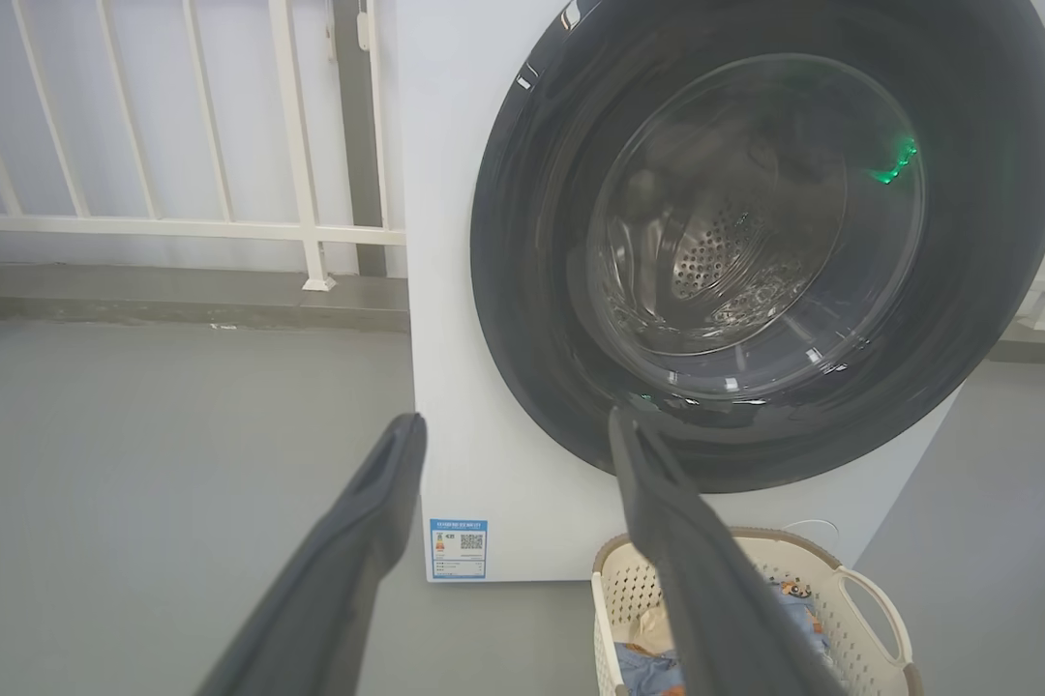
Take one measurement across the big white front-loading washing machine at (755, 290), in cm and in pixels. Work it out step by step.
Actual size ≈ 53.3 cm
Edge pixels: (409, 290), (1025, 290)
Apparent size = 1025 - 409 = 616 px
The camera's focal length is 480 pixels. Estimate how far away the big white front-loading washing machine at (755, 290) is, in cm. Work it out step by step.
Depth = focal length × actual size / apparent size = 480 × 53.3 / 616 = 41.5 cm
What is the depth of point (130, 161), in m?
1.105
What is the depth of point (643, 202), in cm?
41.8
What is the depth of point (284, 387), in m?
0.998
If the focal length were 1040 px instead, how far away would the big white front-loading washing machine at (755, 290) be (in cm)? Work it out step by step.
Depth = focal length × actual size / apparent size = 1040 × 53.3 / 616 = 90.0 cm
